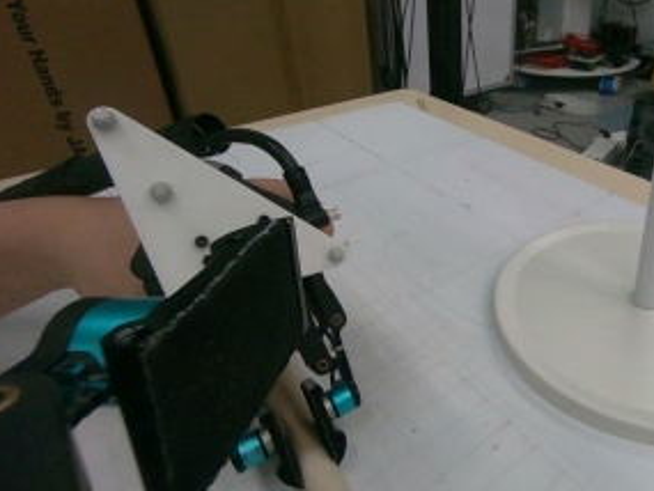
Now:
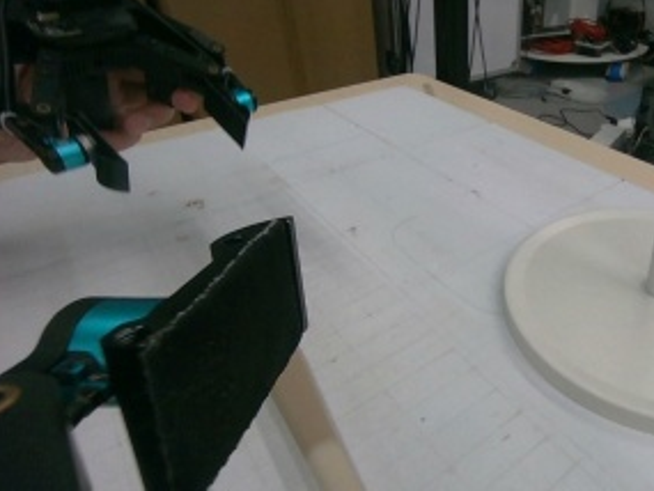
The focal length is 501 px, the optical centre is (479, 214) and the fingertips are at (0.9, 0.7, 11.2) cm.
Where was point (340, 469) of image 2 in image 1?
[330, 477]
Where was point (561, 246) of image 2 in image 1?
[550, 259]
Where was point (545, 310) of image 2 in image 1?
[534, 322]
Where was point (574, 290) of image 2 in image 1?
[563, 302]
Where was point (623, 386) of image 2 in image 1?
[609, 396]
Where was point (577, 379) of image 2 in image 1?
[565, 389]
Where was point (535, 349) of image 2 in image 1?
[524, 360]
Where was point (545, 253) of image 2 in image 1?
[534, 266]
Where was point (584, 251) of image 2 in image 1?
[573, 263]
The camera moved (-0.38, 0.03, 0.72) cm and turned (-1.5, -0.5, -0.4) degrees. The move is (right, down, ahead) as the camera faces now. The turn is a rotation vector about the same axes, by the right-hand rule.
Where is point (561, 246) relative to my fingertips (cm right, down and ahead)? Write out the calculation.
Match in image 1: (550, 259)
Lens distortion: small
Without the rotation = (550, 259) rotated by (1.5, 0.5, 0.4) degrees = (554, 246)
Shift in x = 554 - 561 = -7 px, too small to triangulate
Estimated depth ≈ 37.1 cm
Right of the camera = (x - centre x) · depth / focal length = (561 - 479) · 37.1 / 501 = 6.1 cm
Down from the camera = (y - centre y) · depth / focal length = (246 - 214) · 37.1 / 501 = 2.4 cm
Offset = (right, down, depth) - fingertips = (6.1, 2.4, 37.1) - (0.9, 0.7, 11.2) = (5.2, 1.7, 25.9) cm
Between the fingers? no
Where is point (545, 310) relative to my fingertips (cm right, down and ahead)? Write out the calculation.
Match in image 1: (534, 322)
Lens distortion: small
Without the rotation = (534, 322) rotated by (1.5, 0.5, 0.4) degrees = (537, 309)
Shift in x = 537 - 545 = -8 px, too small to triangulate
Estimated depth ≈ 31.1 cm
Right of the camera = (x - centre x) · depth / focal length = (545 - 479) · 31.1 / 501 = 4.1 cm
Down from the camera = (y - centre y) · depth / focal length = (310 - 214) · 31.1 / 501 = 6.0 cm
Offset = (right, down, depth) - fingertips = (4.1, 6.0, 31.1) - (0.9, 0.7, 11.2) = (3.2, 5.3, 19.9) cm
Between the fingers? no
